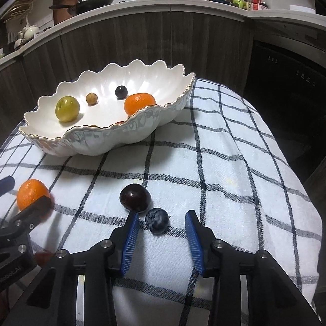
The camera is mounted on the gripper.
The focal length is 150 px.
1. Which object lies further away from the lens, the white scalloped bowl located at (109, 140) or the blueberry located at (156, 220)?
The white scalloped bowl
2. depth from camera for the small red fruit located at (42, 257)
8.5 cm
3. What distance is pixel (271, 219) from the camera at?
11.5 cm
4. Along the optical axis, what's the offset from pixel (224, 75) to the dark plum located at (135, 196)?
-56.4 cm
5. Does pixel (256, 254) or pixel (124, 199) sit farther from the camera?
Pixel (124, 199)
